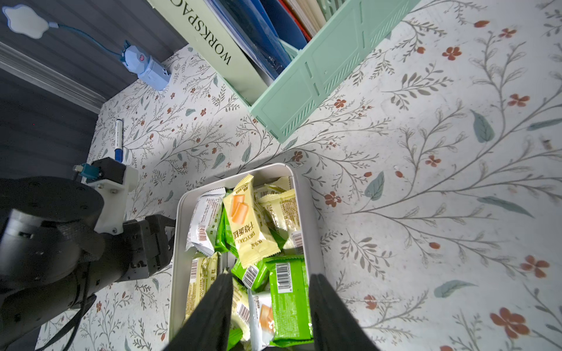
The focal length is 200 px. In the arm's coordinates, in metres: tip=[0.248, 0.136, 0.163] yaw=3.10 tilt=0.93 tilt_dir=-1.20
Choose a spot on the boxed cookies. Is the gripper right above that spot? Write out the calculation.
Boxed cookies: pixel (248, 224)
Spot straight below the gripper: (337, 267)
Offset right in the image ≈ -0.079 m
Offset up in the image ≈ 0.041 m
Image right, in the arm's axes = (cos(yaw), sin(yaw)) = (cos(3.10), sin(3.10)) = (-0.999, 0.042)
Image up, in the arm's axes = (-sin(yaw), cos(yaw)) = (-0.042, -0.999)
Move = offset right × image right + offset up × image up = -0.079 × (-0.999, 0.042) + 0.041 × (-0.042, -0.999) = (0.077, -0.044) m
Target = tip + move = (0.248, 0.136) + (0.077, -0.044) = (0.325, 0.092) m
Length of the move = √(0.077² + (-0.044)²) = 0.089 m
Lined up (within 0.02 m)? 0.089 ≥ 0.02, so no
